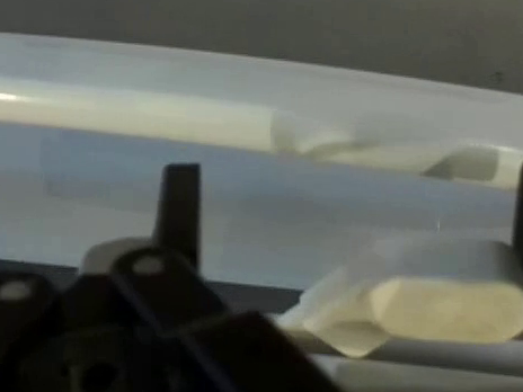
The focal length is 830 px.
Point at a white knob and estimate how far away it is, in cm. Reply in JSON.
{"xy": [452, 312], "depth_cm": 16.1}
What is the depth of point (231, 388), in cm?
8.9
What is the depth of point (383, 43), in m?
0.361
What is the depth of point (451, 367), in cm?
18.0
